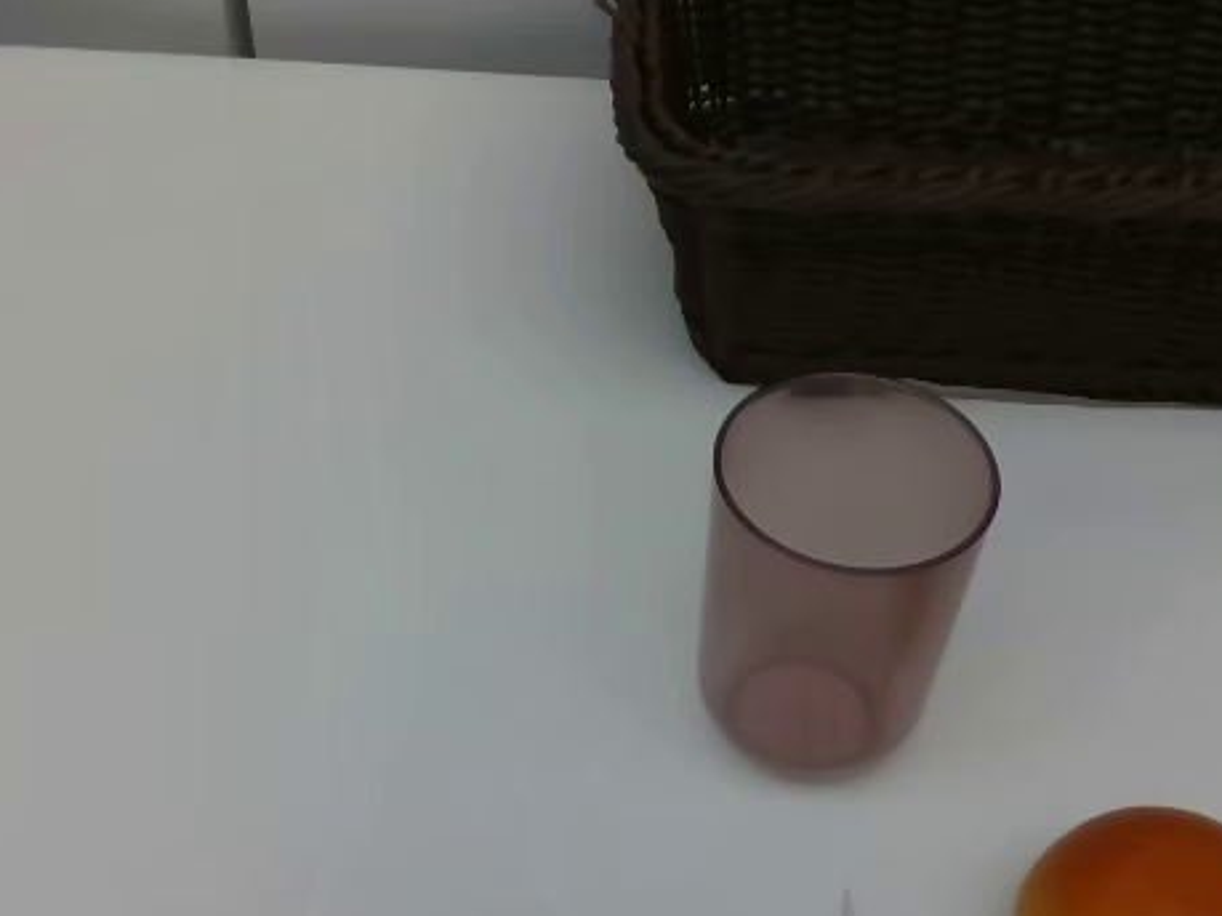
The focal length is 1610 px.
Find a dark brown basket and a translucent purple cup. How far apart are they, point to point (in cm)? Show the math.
Dark brown basket: at (1114, 177), depth ≈ 47.0 cm
Translucent purple cup: at (853, 509), depth ≈ 44.0 cm
Difference in the image plane ≈ 12.5 cm
Depth difference = 47.0 - 44.0 = 3.0 cm
Total distance = √(difference in the image plane² + depth difference²) = √(12.5² + 3.0²) = 12.9 cm
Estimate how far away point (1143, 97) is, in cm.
63.9
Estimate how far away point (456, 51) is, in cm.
70.9
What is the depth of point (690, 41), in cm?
61.5
